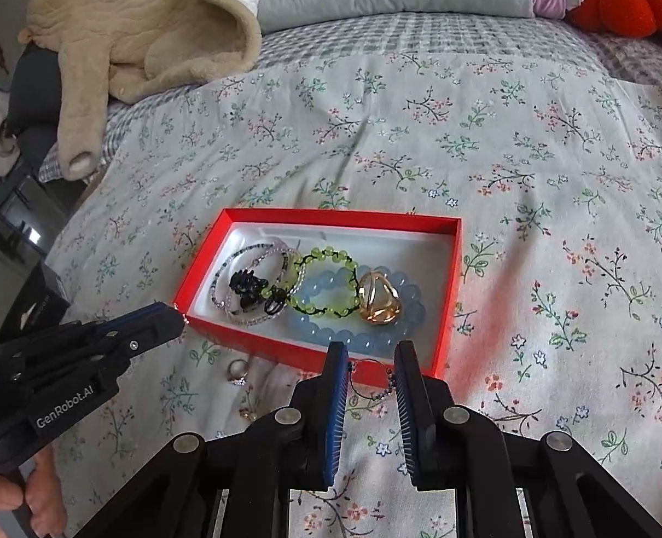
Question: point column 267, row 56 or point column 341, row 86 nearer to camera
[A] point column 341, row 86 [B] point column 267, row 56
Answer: [A] point column 341, row 86

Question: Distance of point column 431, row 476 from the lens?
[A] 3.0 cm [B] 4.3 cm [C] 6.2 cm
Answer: [C] 6.2 cm

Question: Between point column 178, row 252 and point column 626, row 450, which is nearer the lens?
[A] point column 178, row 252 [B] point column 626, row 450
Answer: [B] point column 626, row 450

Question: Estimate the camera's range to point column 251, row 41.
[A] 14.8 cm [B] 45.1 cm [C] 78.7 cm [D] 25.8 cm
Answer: [B] 45.1 cm

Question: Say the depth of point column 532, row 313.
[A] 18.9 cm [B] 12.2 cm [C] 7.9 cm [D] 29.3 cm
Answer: [A] 18.9 cm

